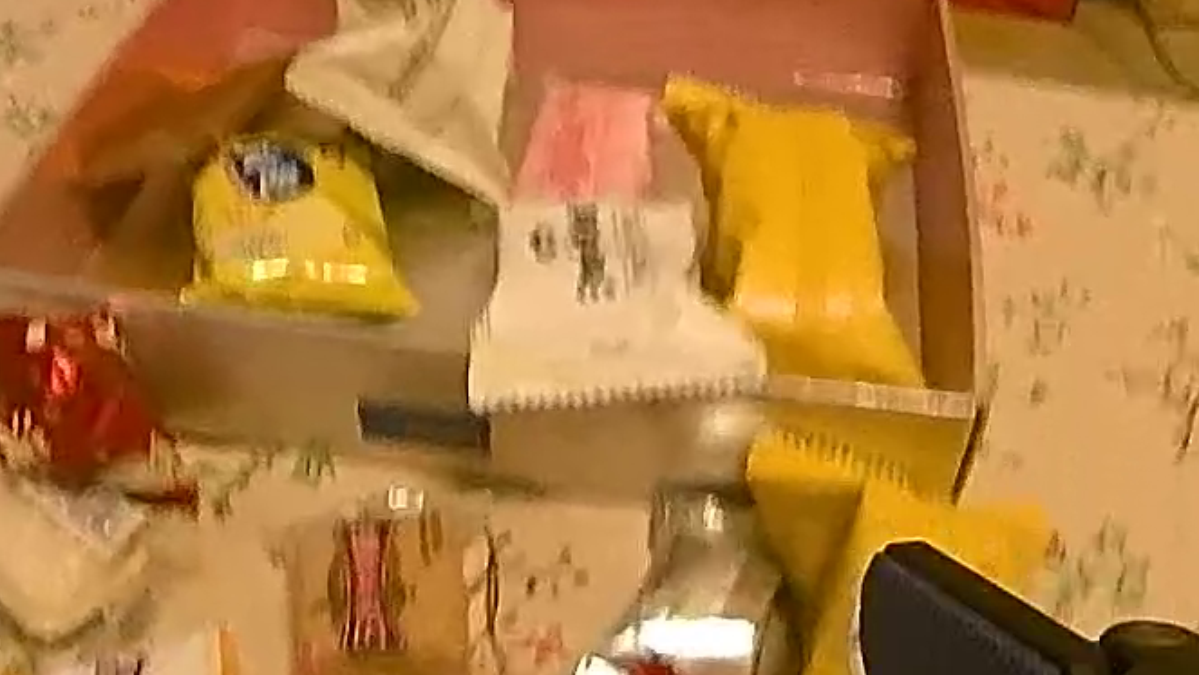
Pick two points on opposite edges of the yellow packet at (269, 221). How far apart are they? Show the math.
Physical size ≈ 5.2 cm
Edge pixels: (194, 216), (385, 230)
Size in pixels = sqrt((385 - 194)^2 + (230 - 216)^2) = 192 px
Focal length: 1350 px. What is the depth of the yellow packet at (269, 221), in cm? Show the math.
Distance from the camera = focal length * physical size / size in pixels = 1350 * 5.2 / 192 = 36.6 cm
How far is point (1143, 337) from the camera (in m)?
0.344
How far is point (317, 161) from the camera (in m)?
0.384
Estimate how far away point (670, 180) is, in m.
0.404
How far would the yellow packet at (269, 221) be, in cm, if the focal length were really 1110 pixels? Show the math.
Distance from the camera = focal length * physical size / size in pixels = 1110 * 5.2 / 192 = 30.1 cm
